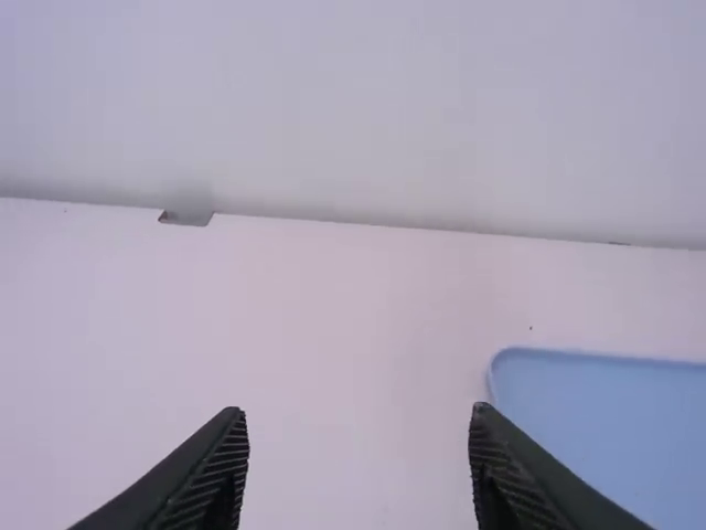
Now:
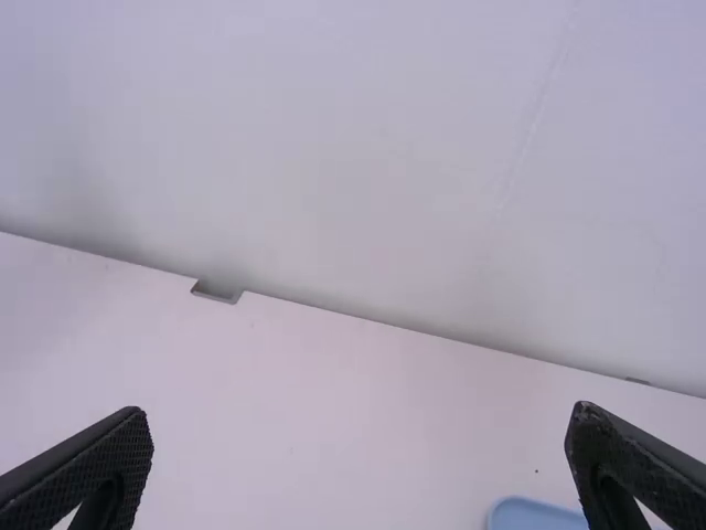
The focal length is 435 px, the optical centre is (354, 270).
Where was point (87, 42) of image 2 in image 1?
out of view
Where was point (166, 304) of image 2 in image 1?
[132, 235]
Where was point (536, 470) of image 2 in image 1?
[530, 327]
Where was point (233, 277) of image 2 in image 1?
[199, 204]
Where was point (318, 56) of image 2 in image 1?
out of view
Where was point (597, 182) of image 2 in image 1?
[551, 25]
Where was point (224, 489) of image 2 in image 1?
[217, 382]
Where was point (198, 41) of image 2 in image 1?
out of view
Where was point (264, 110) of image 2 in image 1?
out of view
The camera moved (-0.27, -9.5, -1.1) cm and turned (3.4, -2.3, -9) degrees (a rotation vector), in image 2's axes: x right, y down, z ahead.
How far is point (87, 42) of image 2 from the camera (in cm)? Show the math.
Same point in image 1: out of view, so can't triangulate
Estimated depth ≈ 46.5 cm
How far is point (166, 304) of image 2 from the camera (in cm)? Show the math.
Same point in image 1: (132, 235)
Lens distortion: small
Corrected for the turn = (132, 235) rotated by (-3.4, 2.3, 9) degrees = (161, 229)
Parallax in y = 229 - 304 = -75 px
Pixels from centre = 229 - 270 = -41 px
Depth = (focal length * move down - pixels from centre * move ahead) / parallax = (435 * (-9.5) - (-41) * (-1.1)) / (-75) = (-4132.5 - 45.1) / (-75) = -4177.6 / (-75) = 55.7 cm
